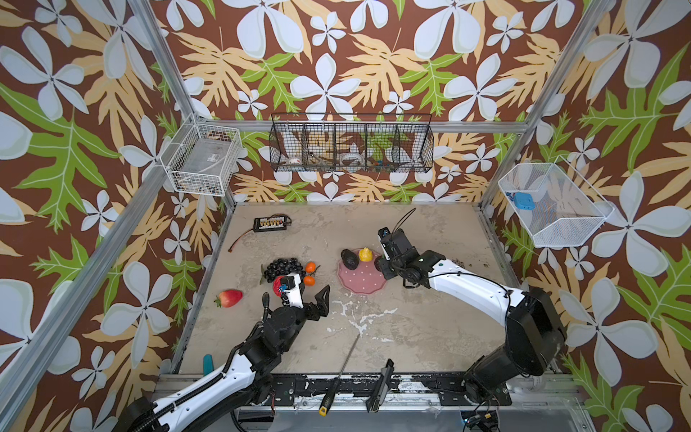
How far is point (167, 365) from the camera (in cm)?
81.9
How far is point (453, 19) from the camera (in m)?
0.72
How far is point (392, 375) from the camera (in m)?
0.78
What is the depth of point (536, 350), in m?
0.44
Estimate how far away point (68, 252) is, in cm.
51.8
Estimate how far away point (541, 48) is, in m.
0.78
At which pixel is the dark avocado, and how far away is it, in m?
(351, 261), 0.964 m
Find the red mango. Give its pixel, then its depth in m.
(227, 298), 0.887 m
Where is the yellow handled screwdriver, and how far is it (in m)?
(328, 399), 0.723 m
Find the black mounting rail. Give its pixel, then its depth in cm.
(351, 389), 76.4 cm
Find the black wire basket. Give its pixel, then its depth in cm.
(314, 143), 98.7 cm
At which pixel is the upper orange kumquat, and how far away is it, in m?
(310, 267), 0.977 m
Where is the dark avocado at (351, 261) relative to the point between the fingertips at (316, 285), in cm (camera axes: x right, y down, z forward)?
11.2, -5.4, 16.3
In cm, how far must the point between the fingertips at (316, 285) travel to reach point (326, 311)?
10.2
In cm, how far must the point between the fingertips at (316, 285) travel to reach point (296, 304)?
11.2
